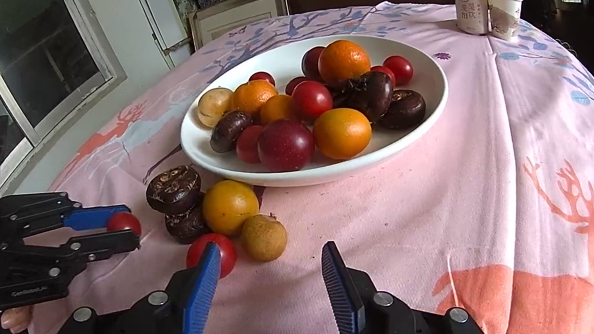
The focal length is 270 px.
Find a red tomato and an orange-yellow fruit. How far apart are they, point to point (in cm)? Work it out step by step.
Red tomato: pixel (400, 67), depth ≈ 21.6 cm
Orange-yellow fruit: pixel (343, 129), depth ≈ 16.8 cm
Difference across the image ≈ 10.6 cm
Depth difference = 21.6 − 16.8 = 4.8 cm
Straight-line distance = √(difference across the image² + depth difference²) = √(10.6² + 4.8²) = 11.6 cm
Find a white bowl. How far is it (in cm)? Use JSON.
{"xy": [283, 61], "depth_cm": 32.5}
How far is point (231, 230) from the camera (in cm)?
16.4
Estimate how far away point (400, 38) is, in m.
0.35
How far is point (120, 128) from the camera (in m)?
0.41
